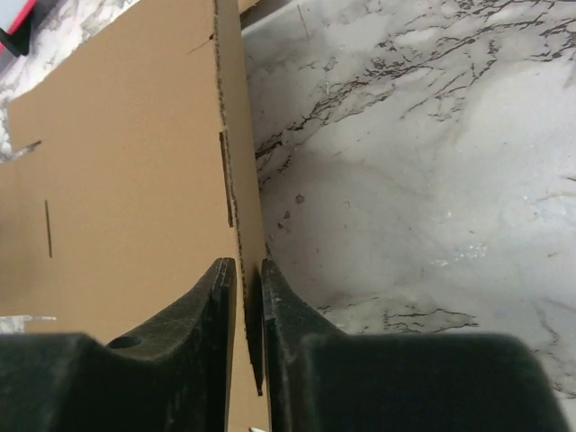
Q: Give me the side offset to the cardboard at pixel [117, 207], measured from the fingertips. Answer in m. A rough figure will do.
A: 0.11 m to the left
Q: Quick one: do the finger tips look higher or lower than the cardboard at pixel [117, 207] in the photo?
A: lower
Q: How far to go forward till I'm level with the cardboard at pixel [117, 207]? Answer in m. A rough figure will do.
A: 0.13 m
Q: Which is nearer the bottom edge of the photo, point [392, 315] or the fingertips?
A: point [392, 315]
